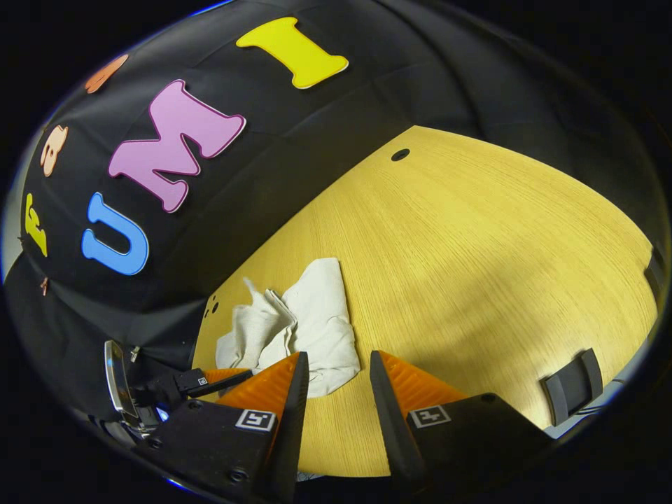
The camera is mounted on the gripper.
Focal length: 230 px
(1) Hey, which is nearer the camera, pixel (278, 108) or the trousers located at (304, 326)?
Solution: The trousers located at (304, 326).
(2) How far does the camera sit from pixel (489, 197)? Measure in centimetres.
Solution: 24.8 centimetres.
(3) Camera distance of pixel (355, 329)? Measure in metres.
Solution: 0.275 metres.
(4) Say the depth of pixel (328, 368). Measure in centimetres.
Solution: 23.9 centimetres.
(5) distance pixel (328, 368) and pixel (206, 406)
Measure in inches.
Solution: 8.1 inches.
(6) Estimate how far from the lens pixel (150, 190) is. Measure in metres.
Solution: 0.482 metres.
